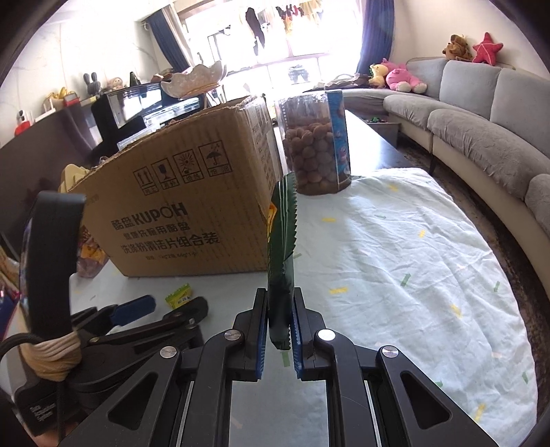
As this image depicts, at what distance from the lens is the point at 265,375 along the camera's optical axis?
0.129 metres

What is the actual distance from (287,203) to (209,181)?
0.076m

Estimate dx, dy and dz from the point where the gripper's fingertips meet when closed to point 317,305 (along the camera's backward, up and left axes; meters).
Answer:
(-0.038, -0.020, -0.031)

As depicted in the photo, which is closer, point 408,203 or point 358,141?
point 408,203

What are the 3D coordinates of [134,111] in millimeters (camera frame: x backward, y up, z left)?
(-1371, 1162, 1331)

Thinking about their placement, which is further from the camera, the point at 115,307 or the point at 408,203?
the point at 408,203

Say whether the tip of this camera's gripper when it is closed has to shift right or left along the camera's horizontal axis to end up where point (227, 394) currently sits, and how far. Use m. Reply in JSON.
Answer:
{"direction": "left", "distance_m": 0.017}

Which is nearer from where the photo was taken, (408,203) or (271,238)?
(271,238)

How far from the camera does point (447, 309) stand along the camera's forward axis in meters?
0.126

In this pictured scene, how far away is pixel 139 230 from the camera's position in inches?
6.94

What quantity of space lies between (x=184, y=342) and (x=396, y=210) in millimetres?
255

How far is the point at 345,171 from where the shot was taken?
27.6cm

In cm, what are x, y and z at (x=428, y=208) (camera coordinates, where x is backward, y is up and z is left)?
(-21.9, 3.7, -19.1)

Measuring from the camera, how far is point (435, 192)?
0.231 m

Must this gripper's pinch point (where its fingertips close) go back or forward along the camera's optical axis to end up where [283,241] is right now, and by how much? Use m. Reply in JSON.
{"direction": "back", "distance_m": 0.042}

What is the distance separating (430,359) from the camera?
0.103 m

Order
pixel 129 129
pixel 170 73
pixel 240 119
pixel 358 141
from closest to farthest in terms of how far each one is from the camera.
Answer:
pixel 240 119 < pixel 358 141 < pixel 129 129 < pixel 170 73

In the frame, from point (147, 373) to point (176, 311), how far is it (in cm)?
9.0

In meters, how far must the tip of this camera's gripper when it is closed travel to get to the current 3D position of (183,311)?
0.071

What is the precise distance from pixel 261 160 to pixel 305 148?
0.415ft

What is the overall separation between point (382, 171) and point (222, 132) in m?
0.281

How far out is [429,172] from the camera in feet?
3.285

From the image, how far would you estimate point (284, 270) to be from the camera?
0.088 metres

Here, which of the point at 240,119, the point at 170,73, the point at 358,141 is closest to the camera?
the point at 240,119

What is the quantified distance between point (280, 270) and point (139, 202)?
0.143 metres

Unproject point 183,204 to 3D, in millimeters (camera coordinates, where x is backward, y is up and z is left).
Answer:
(-153, 25, 74)

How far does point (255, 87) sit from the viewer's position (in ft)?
10.724
